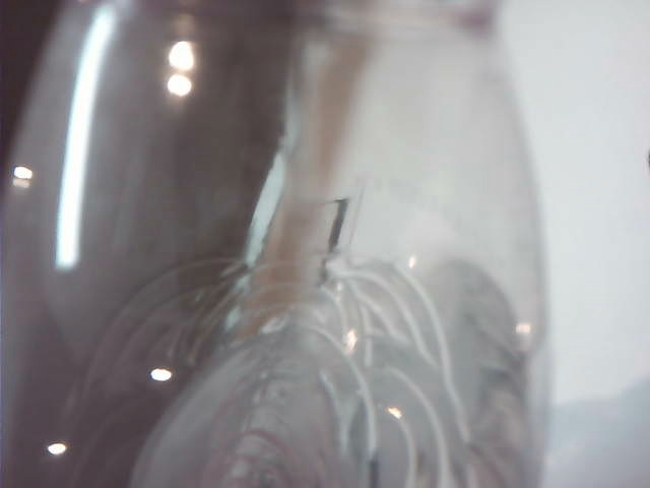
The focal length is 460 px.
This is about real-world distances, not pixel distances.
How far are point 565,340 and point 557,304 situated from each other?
1.5cm

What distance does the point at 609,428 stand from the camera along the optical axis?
0.504 feet

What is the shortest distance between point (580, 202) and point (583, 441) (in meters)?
0.093

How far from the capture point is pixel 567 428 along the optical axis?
0.541ft

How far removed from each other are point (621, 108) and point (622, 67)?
2.1 cm

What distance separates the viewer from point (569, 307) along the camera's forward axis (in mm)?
180

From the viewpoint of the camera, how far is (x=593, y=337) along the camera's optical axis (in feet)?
0.553

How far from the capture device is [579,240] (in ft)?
0.610

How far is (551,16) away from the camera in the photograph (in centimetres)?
24.2

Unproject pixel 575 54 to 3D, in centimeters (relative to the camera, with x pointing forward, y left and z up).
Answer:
(22.1, -11.6, 9.1)

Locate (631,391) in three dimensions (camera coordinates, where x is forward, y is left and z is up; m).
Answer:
(0.152, -0.098, -0.048)

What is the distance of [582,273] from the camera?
0.180 metres

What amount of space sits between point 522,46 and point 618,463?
206 millimetres

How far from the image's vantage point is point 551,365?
6.97 inches

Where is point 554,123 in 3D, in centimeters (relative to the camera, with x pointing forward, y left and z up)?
(21.7, -10.3, 5.7)

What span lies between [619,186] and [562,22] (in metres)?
0.105

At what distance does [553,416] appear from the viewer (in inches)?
6.72

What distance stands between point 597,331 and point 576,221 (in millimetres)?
47
